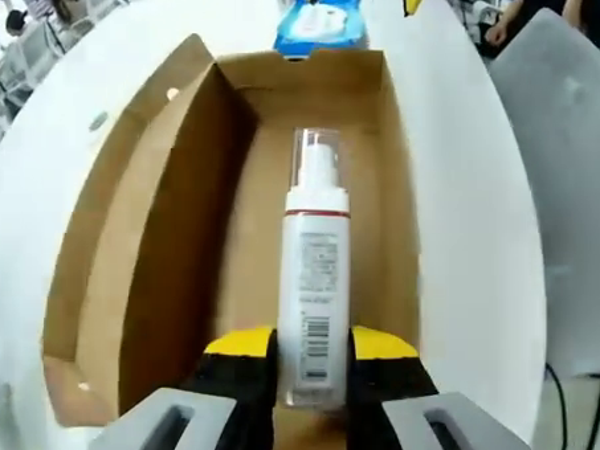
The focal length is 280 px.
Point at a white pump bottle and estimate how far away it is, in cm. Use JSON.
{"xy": [313, 289], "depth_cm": 10.3}
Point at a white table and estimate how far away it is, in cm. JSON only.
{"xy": [477, 209], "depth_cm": 23.6}
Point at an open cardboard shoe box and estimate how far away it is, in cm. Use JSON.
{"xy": [166, 236], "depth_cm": 17.1}
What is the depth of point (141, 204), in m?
0.163
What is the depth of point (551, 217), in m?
0.222
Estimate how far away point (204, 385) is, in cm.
6.1
